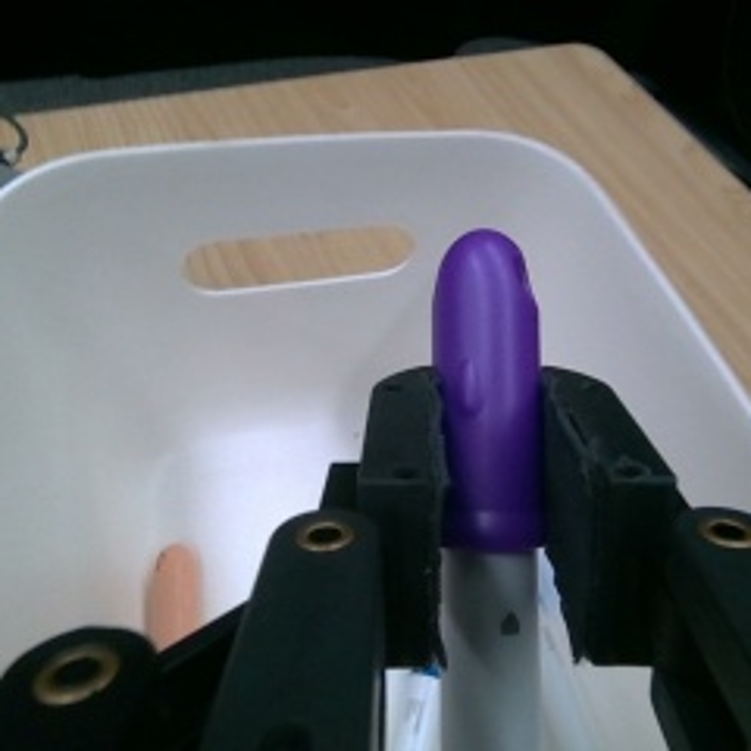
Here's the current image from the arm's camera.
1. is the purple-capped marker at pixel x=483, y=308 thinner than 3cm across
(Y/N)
Y
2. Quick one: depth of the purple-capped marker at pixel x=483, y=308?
10.2cm
